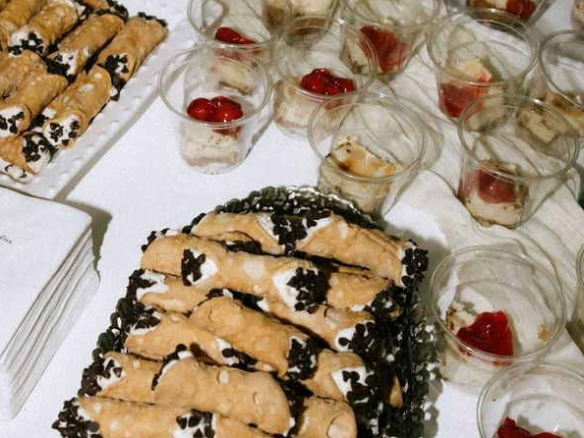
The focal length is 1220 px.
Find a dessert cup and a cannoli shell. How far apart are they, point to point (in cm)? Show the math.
Dessert cup: pixel (483, 312), depth ≈ 87.3 cm
Cannoli shell: pixel (225, 392), depth ≈ 78.2 cm
Difference in the image plane ≈ 18.9 cm
Depth difference = 87.3 - 78.2 = 9.1 cm
Straight-line distance = √(difference in the image plane² + depth difference²) = √(18.9² + 9.1²) = 21.0 cm
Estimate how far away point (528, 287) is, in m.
0.89
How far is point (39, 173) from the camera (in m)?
0.95
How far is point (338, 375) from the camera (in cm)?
79.1
